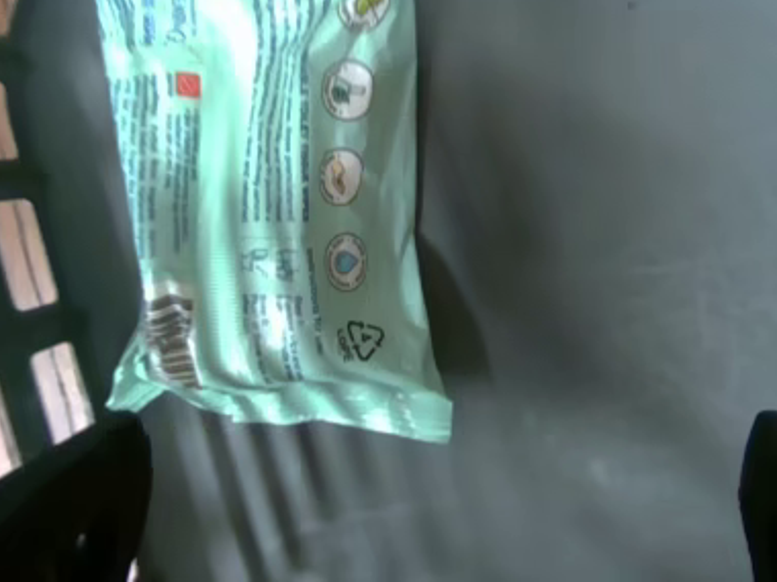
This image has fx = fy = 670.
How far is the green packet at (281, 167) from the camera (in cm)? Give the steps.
Physical span ≈ 6.4 cm
Opposite edges: (122, 174), (414, 162)
Span in the image = sqrt((414 - 122)^2 + (174 - 162)^2) = 292 px
Distance = focal length * physical span / span in the image = 670 * 6.4 / 292 = 14.7 cm
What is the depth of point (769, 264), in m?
0.16
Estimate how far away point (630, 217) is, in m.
0.16
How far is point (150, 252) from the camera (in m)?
0.14
